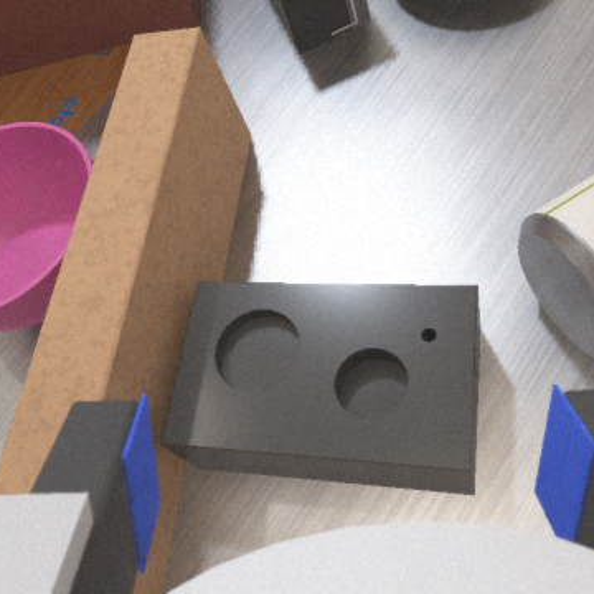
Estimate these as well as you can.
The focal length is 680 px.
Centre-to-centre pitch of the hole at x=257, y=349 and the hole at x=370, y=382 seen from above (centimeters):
3.9
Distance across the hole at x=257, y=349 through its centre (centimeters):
2.9
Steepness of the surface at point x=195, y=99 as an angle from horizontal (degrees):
90
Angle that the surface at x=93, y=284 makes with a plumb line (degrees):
90
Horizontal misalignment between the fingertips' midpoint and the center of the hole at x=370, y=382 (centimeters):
4.0
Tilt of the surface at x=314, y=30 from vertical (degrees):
0
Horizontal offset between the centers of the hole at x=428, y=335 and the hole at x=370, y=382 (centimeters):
2.3
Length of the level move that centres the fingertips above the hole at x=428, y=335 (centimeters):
5.4
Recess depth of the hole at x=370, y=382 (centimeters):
0.9
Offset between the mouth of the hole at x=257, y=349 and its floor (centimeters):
0.6
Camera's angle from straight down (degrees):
31
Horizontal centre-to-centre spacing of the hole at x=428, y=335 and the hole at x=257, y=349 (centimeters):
5.4
